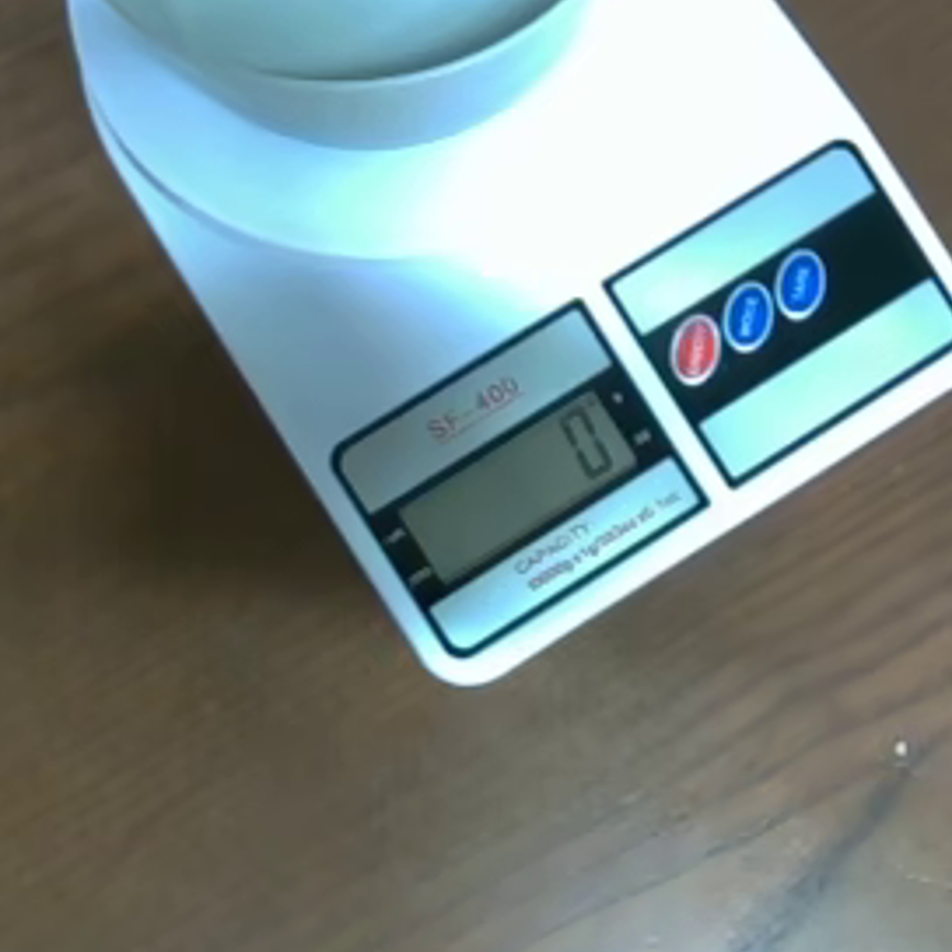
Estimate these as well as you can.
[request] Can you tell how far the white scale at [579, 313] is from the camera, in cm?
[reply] 25.7
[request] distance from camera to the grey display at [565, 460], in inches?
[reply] 10.0
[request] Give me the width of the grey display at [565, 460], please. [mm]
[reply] 20
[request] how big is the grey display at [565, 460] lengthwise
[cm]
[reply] 5.1
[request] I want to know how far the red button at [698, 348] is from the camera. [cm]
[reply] 25.7
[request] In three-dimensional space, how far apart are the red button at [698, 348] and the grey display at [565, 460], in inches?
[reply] 1.6
